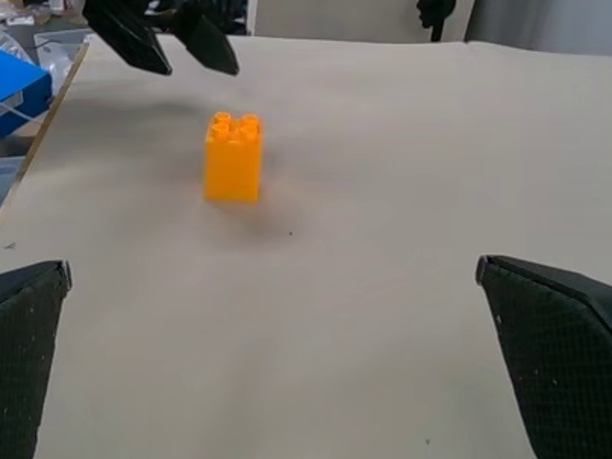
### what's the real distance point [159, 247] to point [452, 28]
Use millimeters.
approximately 999 millimeters

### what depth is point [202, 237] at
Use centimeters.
approximately 31.1 centimeters

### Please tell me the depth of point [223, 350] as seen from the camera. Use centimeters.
approximately 24.3 centimeters

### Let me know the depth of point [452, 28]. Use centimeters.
approximately 115.1 centimeters

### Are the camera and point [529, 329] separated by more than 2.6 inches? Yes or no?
yes

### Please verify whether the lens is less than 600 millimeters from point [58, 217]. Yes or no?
yes

